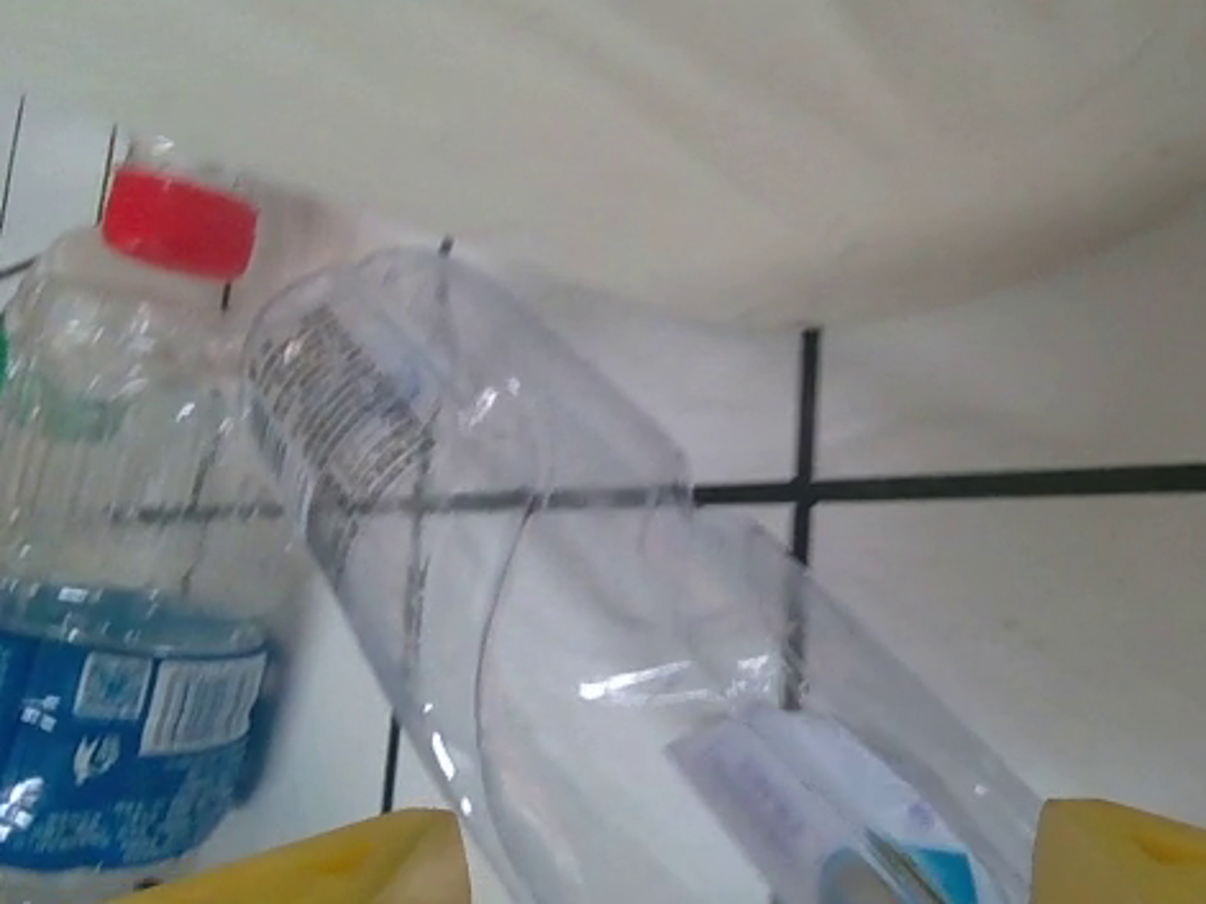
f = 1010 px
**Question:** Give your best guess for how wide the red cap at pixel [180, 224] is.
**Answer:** 2 centimeters

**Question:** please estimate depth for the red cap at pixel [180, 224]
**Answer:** 23 centimeters

